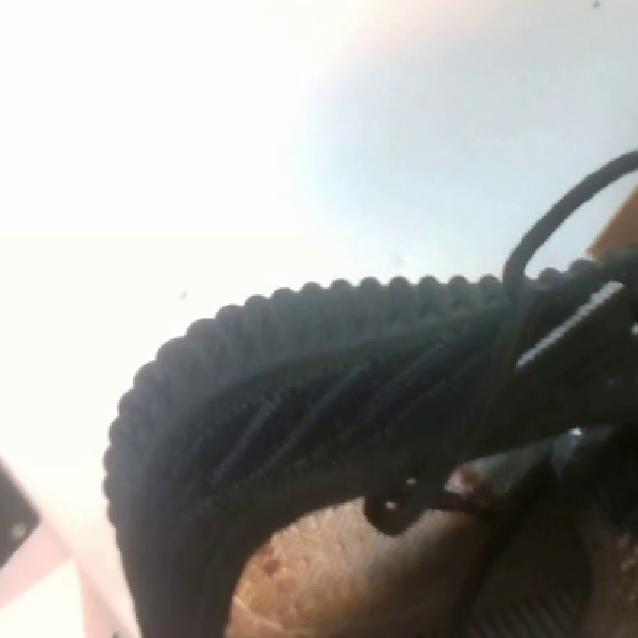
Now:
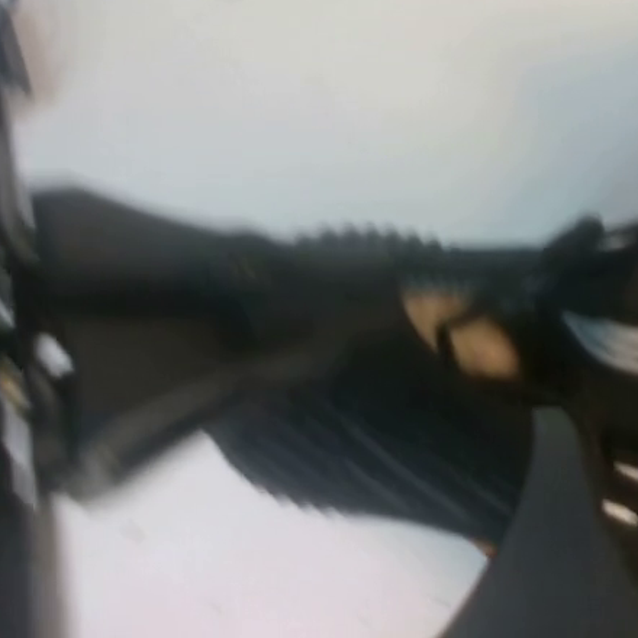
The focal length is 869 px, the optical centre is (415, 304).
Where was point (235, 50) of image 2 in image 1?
out of view
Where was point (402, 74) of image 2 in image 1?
out of view
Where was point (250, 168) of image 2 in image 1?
out of view
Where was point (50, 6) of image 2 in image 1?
out of view
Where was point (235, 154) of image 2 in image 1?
out of view
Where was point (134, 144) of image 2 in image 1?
out of view
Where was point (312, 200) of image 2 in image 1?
out of view
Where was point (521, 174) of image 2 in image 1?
out of view
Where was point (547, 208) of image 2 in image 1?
out of view
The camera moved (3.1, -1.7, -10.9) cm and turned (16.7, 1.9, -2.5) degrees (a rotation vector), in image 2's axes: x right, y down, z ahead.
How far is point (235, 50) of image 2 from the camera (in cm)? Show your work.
In image 1: out of view, so can't triangulate
Depth by eye ≈ 67.6 cm
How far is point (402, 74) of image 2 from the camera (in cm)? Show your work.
In image 1: out of view, so can't triangulate
Depth by eye ≈ 62.6 cm
